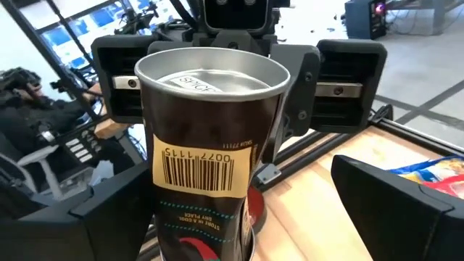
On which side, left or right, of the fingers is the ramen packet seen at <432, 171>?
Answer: Right.
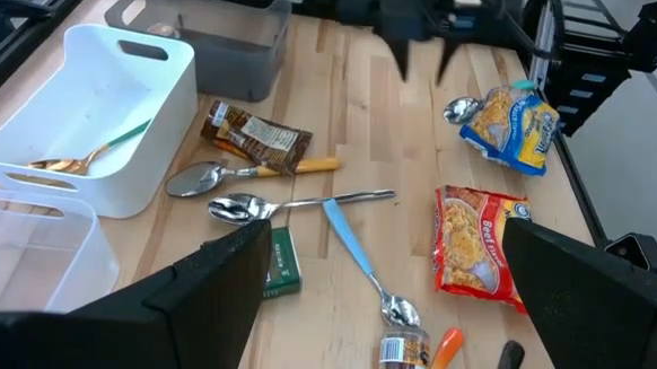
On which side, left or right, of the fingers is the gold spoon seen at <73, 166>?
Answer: Left.
